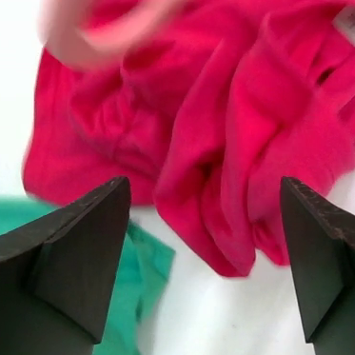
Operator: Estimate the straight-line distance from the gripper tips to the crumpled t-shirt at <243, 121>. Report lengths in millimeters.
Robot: 55 mm.
